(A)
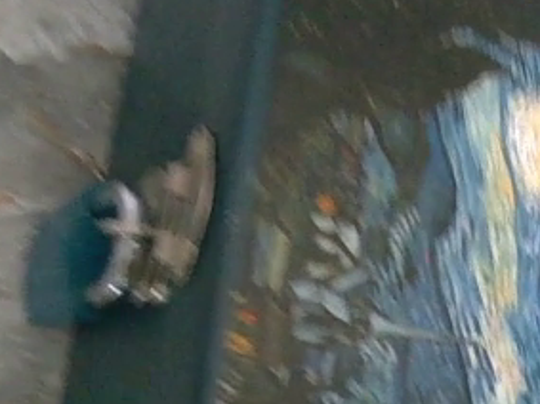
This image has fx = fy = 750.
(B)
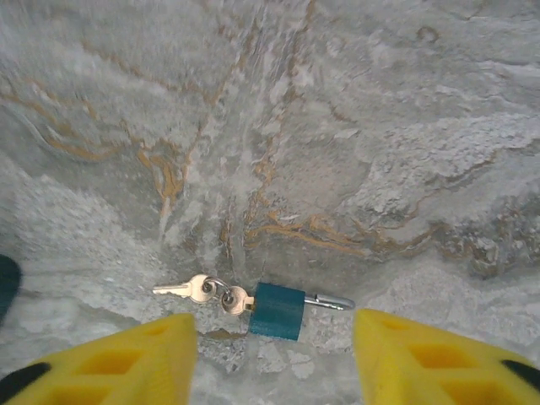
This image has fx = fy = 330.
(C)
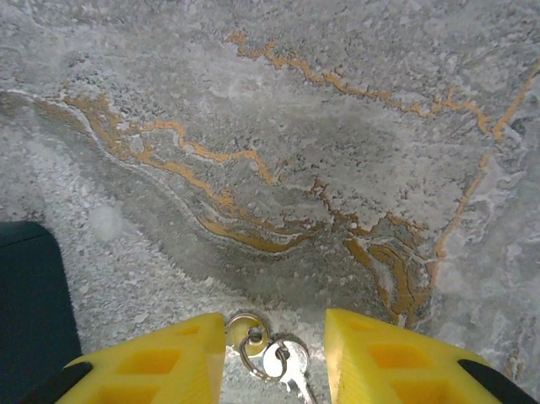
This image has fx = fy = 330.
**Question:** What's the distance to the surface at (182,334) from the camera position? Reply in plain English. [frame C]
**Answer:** The camera sees the surface at (182,334) at a depth of 7.7 cm.

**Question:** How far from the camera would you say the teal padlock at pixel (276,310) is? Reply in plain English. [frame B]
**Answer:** From the lens, the teal padlock at pixel (276,310) is about 15.8 cm away.

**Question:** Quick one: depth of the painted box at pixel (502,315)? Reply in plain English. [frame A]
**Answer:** Seen from the camera, the painted box at pixel (502,315) lies at a depth of 11.8 cm.

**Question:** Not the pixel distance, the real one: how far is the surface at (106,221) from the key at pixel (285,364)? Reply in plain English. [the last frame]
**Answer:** The distance separating the surface at (106,221) and the key at pixel (285,364) is roughly 7.4 cm.

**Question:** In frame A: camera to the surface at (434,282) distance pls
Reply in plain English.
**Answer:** The distance from the camera to the surface at (434,282) comes out to 11.2 cm.

